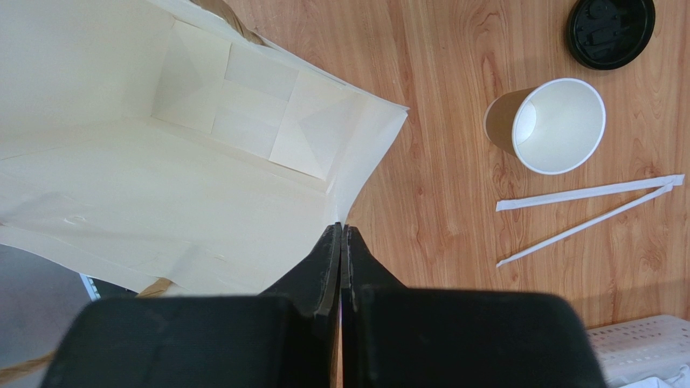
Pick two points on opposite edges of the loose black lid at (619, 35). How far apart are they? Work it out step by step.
Physical size ~ 9.1 cm
Edge pixels: (566, 35), (651, 35)
Size in pixels = 651 - 566 = 85 px
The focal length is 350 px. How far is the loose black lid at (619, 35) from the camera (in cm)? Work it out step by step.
Distance = focal length * physical size / size in pixels = 350 * 9.1 / 85 = 37.5 cm
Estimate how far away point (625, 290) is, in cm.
47.9
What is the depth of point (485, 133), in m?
0.411
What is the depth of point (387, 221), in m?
0.432
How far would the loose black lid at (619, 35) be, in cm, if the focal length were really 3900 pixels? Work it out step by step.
Distance = focal length * physical size / size in pixels = 3900 * 9.1 / 85 = 417.5 cm
